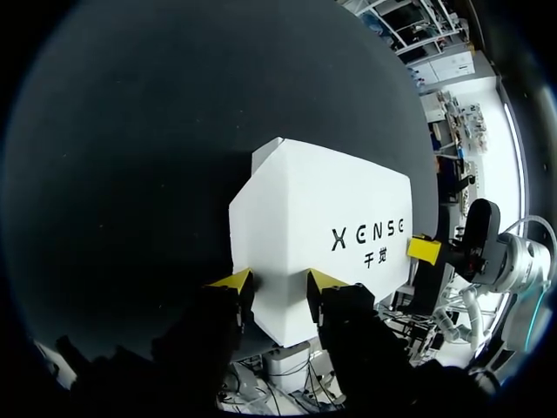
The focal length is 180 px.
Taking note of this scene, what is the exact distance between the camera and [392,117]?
272 mm

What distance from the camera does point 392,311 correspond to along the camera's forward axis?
122.8 cm

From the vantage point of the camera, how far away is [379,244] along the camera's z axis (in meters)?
0.154

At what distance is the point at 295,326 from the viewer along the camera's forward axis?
106mm

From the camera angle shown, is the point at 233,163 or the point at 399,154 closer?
the point at 233,163

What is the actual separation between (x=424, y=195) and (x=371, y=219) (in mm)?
345

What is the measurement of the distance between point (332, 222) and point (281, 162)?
53 mm

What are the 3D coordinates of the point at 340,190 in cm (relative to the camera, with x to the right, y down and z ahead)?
(4.3, -1.0, 12.5)

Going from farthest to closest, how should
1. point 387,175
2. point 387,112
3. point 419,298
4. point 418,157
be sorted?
point 419,298 > point 418,157 > point 387,112 > point 387,175

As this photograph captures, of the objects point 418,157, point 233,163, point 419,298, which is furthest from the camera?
point 419,298

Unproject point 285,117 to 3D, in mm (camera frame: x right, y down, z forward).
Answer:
(5, -77, 150)

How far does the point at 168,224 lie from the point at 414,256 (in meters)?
0.280

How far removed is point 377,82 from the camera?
256 mm

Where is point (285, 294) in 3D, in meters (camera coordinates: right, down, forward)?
(0.003, 0.055, 0.104)

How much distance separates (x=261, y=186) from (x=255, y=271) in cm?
5.4

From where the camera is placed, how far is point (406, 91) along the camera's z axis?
36.2cm

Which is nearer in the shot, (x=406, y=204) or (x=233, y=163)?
(x=233, y=163)

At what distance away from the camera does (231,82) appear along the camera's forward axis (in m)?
0.125

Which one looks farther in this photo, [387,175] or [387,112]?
[387,112]

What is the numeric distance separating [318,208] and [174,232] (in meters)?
0.095

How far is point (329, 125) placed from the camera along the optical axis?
6.99 inches

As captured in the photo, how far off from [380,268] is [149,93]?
25.6 centimetres

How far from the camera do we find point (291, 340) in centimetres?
10.7
